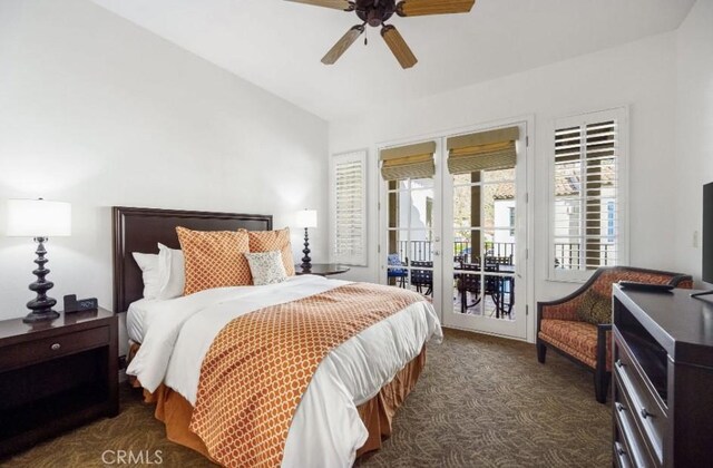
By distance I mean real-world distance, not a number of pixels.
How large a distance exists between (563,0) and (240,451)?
337 cm

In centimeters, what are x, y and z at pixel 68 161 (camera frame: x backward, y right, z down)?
(-226, -202, -51)

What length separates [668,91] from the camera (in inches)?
106

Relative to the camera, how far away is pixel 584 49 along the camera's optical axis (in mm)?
2930

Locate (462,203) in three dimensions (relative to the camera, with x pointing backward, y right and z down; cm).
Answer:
(-374, 124, -36)

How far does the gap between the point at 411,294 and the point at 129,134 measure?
257cm

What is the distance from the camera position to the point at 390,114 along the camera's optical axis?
4.20m

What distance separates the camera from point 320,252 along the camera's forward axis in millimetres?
4566

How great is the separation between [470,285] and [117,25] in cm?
407

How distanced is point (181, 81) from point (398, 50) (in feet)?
6.50

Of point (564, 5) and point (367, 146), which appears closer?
point (564, 5)

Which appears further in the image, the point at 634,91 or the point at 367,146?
the point at 367,146

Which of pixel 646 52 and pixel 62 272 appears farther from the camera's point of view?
pixel 646 52

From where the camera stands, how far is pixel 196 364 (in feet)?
5.41

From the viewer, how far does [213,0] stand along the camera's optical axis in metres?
2.33

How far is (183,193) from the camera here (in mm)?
2934

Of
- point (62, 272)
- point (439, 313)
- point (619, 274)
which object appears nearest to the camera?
point (62, 272)

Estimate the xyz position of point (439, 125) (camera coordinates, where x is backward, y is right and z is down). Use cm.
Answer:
(-386, 99, -130)

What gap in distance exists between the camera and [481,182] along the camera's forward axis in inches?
142

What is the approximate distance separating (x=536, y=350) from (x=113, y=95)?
4280mm

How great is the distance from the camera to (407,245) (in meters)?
4.12

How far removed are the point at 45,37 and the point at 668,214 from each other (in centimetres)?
487

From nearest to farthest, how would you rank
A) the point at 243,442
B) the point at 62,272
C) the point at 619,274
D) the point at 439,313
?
the point at 243,442, the point at 62,272, the point at 619,274, the point at 439,313
